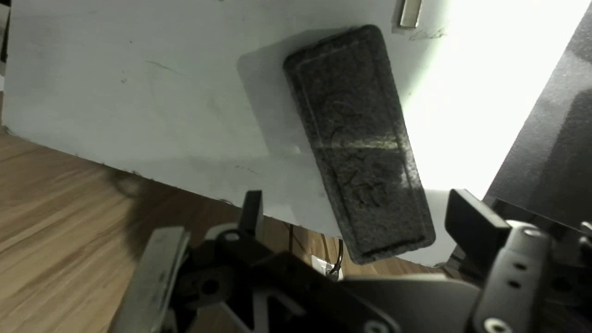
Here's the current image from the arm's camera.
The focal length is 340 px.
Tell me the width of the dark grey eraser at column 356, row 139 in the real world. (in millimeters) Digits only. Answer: 55
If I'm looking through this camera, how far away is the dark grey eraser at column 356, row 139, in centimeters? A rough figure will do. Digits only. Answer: 20
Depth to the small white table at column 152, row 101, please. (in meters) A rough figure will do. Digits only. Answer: 0.21
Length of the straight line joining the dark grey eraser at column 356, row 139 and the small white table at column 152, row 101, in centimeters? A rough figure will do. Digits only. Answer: 13
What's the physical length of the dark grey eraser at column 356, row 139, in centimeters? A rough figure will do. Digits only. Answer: 14
